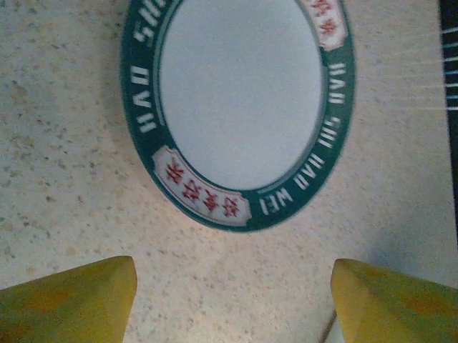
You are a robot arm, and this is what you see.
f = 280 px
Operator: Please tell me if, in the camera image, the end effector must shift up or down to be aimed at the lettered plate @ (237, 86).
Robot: Up.
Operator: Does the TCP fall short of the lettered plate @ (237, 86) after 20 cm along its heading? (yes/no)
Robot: No.
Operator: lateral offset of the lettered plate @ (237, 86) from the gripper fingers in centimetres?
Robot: Right by 0.2 cm.
